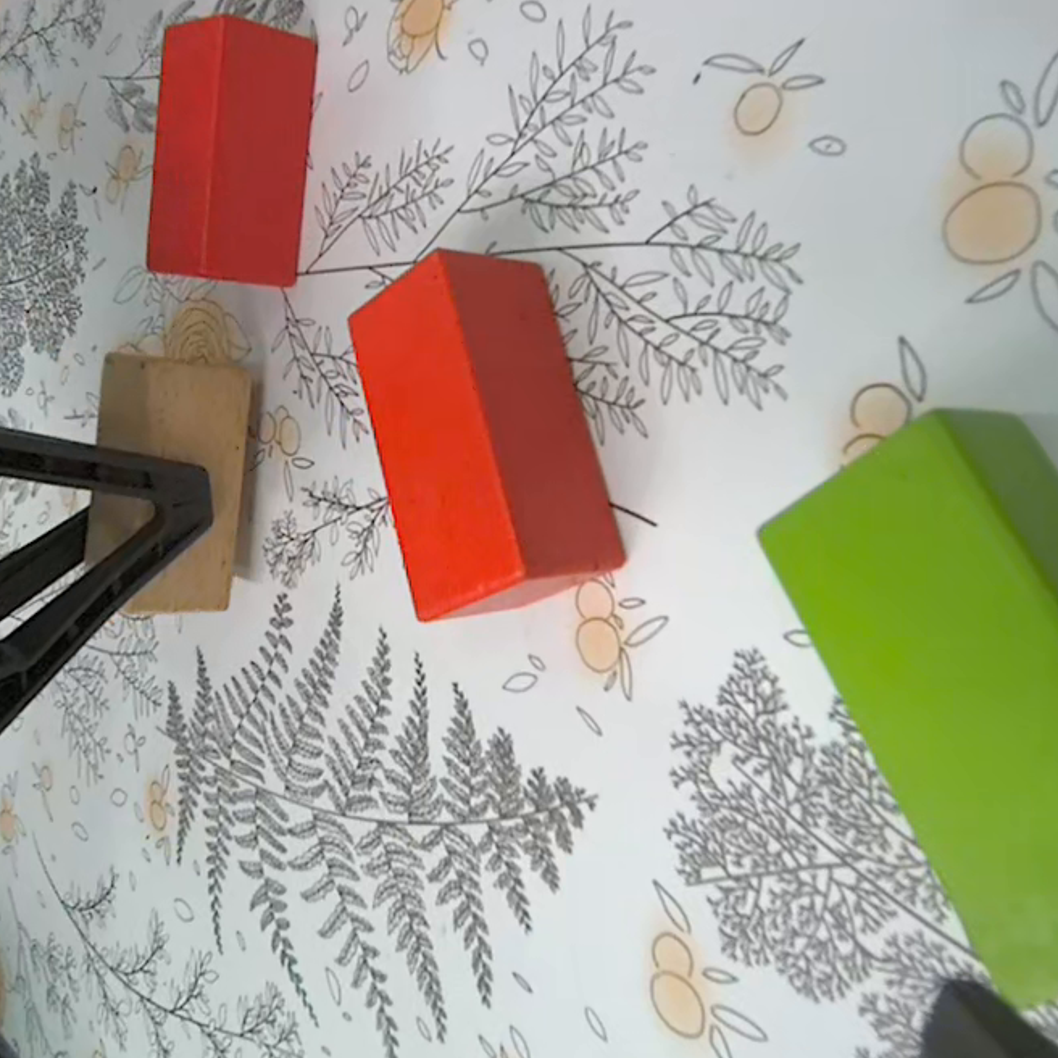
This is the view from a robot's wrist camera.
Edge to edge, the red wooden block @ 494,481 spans 3.9 cm.
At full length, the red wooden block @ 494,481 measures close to 6.2 cm.
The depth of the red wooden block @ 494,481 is 19.1 cm.
